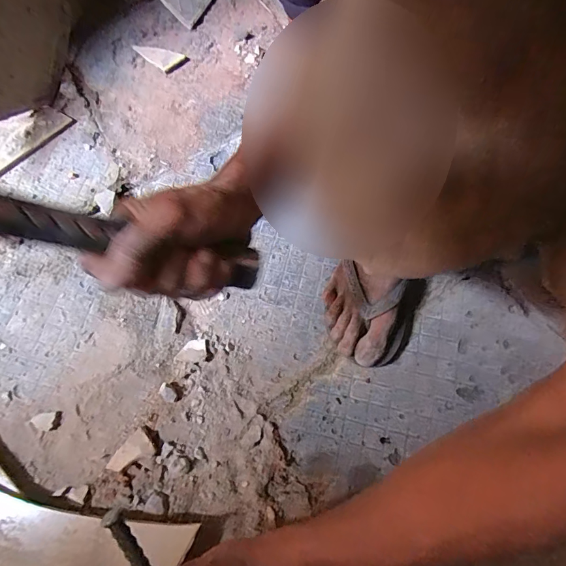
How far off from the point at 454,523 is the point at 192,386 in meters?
0.354

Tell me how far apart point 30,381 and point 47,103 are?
18.71 inches

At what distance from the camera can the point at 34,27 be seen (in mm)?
656

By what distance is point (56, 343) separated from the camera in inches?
21.06

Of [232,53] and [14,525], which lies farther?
[232,53]

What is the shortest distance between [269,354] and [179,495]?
0.650ft

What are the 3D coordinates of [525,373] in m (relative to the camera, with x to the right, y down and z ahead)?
(0.315, 0.117, 0.504)

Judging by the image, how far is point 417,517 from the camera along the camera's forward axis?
23.9 centimetres

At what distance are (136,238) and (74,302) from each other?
356mm

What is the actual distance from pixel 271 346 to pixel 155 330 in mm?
165

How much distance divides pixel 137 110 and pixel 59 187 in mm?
189

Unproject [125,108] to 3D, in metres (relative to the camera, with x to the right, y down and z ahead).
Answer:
(-0.275, -0.306, 0.682)

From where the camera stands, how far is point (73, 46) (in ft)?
2.343

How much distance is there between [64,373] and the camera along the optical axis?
1.703ft

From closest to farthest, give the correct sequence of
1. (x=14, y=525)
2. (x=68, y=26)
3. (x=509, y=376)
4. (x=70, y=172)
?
1. (x=14, y=525)
2. (x=509, y=376)
3. (x=70, y=172)
4. (x=68, y=26)

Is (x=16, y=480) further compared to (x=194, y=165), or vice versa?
(x=194, y=165)

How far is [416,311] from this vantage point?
53.9 centimetres

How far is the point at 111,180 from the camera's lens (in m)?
0.629

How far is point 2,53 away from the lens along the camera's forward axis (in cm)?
61.6

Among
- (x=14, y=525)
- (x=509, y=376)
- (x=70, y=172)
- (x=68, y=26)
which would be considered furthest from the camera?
(x=68, y=26)

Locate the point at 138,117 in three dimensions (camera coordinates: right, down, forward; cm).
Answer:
(-24.9, -28.7, 67.4)

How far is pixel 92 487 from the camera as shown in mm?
464

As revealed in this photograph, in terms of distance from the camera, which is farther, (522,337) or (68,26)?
(68,26)
